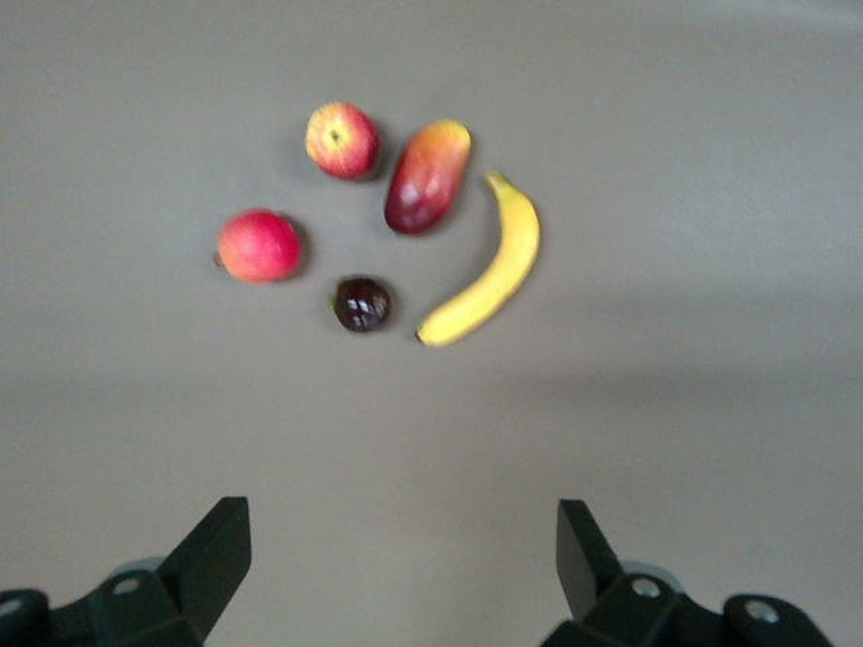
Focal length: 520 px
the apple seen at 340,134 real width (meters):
0.067
